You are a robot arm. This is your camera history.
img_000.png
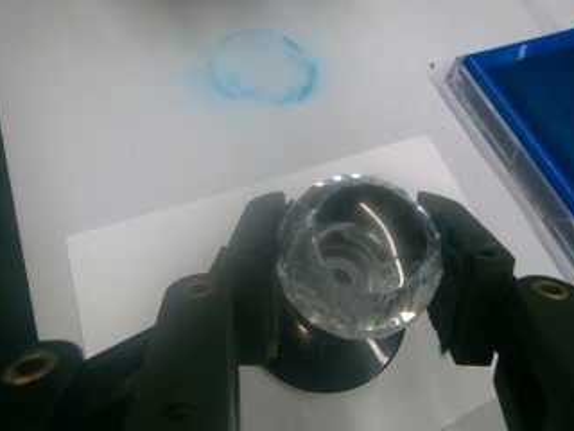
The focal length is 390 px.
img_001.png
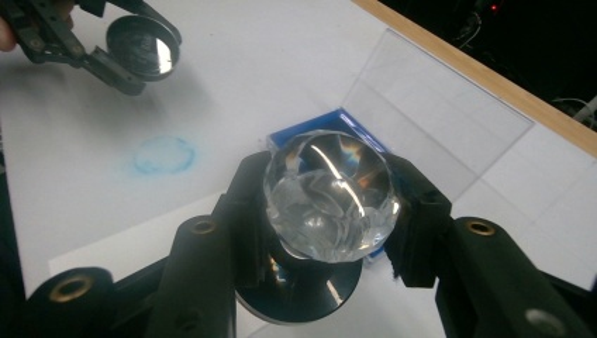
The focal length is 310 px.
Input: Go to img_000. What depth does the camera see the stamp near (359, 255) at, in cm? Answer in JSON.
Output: {"estimate_cm": 8.5}
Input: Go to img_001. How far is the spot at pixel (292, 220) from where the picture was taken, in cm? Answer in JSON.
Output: {"estimate_cm": 8.2}
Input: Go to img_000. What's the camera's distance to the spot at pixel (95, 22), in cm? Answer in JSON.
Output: {"estimate_cm": 18.3}
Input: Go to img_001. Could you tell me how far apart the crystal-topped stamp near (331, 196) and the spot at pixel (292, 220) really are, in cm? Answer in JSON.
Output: {"estimate_cm": 1.3}
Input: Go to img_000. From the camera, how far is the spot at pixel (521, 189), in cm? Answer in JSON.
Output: {"estimate_cm": 16.1}
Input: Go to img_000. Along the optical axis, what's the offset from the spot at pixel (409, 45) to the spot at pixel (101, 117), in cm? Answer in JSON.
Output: {"estimate_cm": -3.1}
